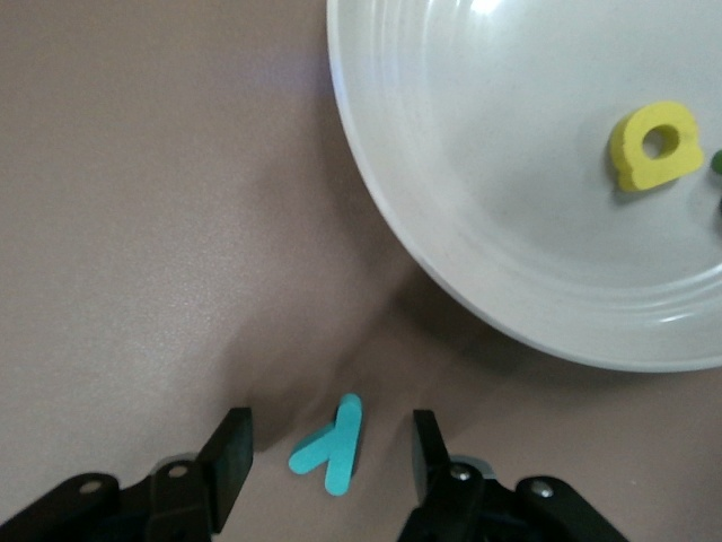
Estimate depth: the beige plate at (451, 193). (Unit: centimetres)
Around 14 cm
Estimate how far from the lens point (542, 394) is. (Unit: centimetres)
Around 16 cm
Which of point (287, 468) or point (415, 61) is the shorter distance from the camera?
Point (415, 61)
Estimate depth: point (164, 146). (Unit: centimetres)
Around 15 cm
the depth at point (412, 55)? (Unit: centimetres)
Around 13 cm
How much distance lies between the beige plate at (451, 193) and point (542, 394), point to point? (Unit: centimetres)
Around 8 cm
